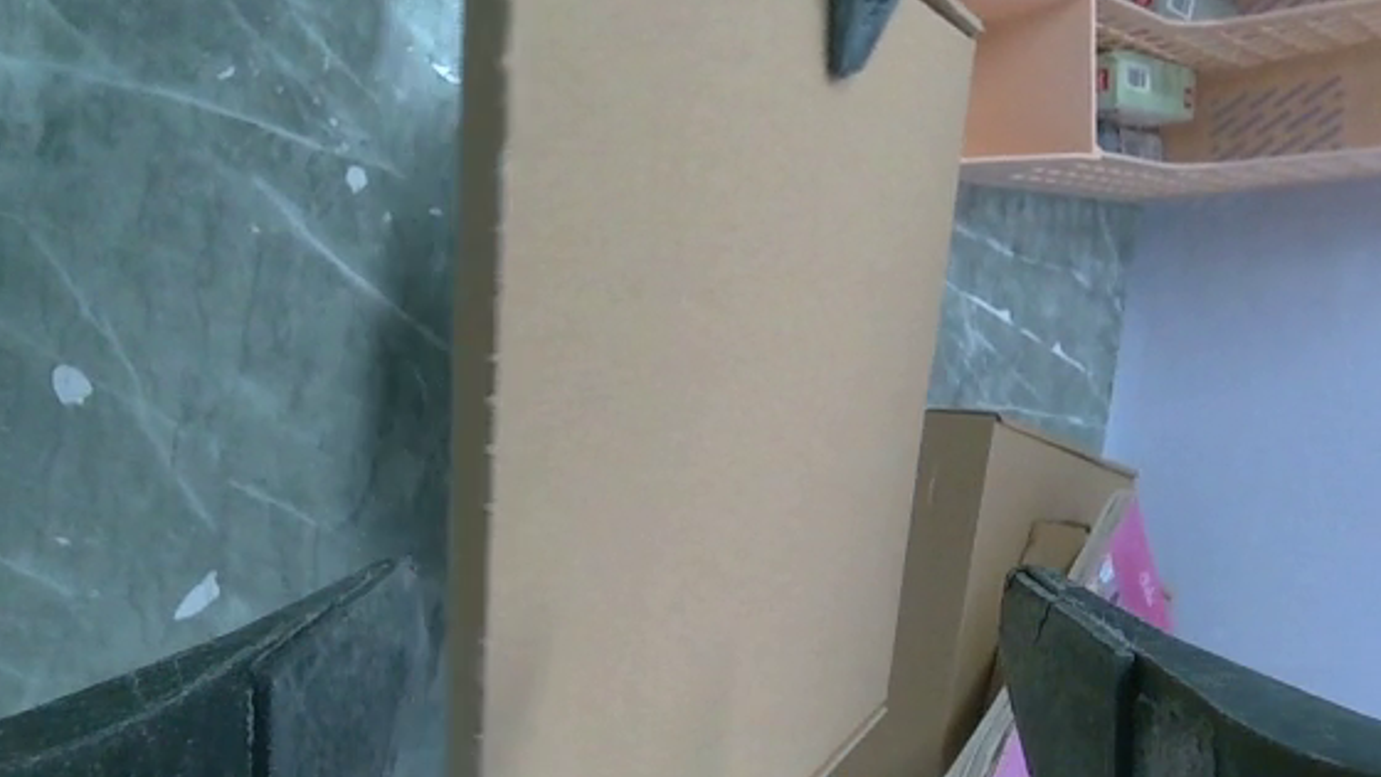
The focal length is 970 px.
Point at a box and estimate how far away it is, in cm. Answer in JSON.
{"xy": [1143, 92], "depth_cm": 59.2}
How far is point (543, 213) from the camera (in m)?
0.153
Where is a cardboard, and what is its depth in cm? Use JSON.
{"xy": [990, 479], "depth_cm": 49.3}
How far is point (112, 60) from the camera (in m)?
0.268
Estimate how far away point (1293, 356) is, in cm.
66.4
